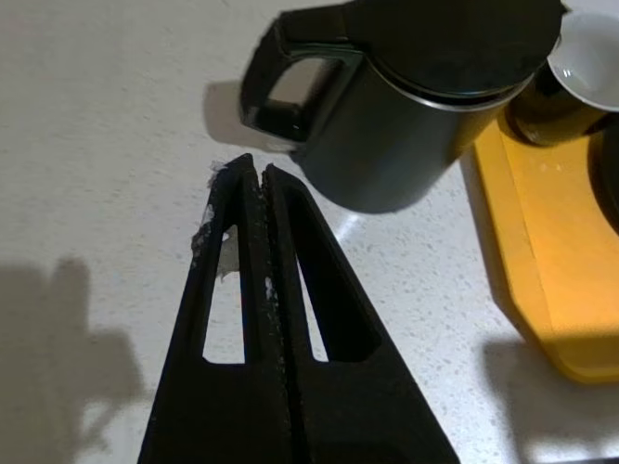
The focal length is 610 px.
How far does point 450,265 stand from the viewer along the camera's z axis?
554 mm

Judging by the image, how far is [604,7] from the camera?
664 millimetres

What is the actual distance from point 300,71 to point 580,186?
10.81 inches

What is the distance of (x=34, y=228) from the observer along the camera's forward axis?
1.612 ft

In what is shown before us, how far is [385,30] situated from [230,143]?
0.214 metres

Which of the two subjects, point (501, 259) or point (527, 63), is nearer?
point (527, 63)

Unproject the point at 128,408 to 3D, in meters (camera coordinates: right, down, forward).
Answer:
(-0.142, 0.139, 0.467)

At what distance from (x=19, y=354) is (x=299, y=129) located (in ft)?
0.948

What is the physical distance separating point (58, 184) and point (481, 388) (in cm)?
39.5

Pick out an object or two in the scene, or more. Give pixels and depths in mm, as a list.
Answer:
- kettle (425, 66): 371 mm

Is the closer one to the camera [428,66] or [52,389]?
[428,66]

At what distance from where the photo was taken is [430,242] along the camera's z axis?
557mm

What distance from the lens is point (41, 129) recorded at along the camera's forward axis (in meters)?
0.518

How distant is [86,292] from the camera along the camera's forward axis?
48.5 cm

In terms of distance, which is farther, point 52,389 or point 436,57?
point 52,389

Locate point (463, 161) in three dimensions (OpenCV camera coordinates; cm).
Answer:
(13.8, -6.6, 58.7)

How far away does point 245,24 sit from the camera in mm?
589

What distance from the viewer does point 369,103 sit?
0.408 metres
